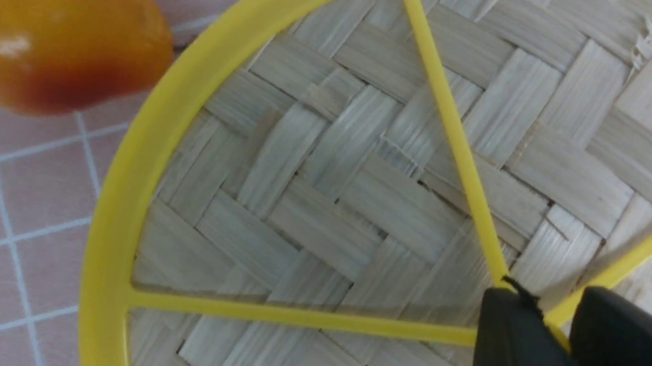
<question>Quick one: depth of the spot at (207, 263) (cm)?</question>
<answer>15.8cm.</answer>
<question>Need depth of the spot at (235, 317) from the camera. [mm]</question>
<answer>155mm.</answer>
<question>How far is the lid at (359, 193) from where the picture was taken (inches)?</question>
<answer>6.1in.</answer>
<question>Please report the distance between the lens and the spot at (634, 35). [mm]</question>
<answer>153mm.</answer>
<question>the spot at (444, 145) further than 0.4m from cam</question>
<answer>No.</answer>
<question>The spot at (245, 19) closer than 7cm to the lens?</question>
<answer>No.</answer>
